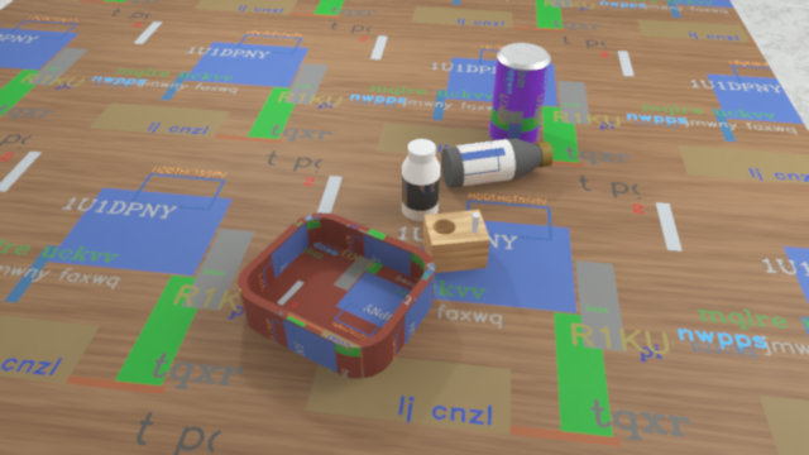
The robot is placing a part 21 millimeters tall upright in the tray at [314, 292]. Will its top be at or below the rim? Yes
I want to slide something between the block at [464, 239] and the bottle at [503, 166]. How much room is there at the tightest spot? 77 millimeters
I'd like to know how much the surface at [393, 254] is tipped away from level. 90 degrees
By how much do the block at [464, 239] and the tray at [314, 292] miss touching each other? 15 millimeters
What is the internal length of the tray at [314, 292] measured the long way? 146 millimeters
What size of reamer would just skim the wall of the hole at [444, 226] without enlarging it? 25 millimeters
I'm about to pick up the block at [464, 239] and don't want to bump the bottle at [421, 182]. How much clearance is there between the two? 37 millimeters
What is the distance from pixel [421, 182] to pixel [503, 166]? 120 millimeters
